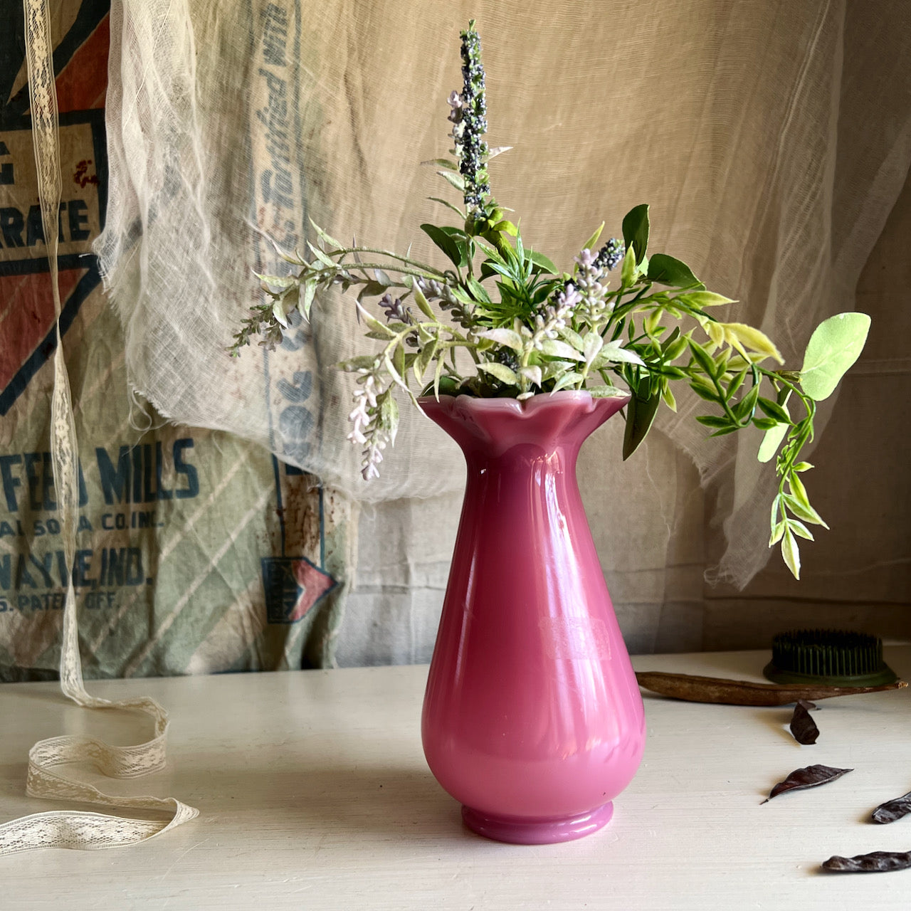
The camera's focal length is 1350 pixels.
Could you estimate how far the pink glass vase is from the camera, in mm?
670 millimeters
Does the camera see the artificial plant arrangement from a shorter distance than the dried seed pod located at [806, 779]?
yes
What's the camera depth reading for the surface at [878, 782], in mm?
771 millimeters
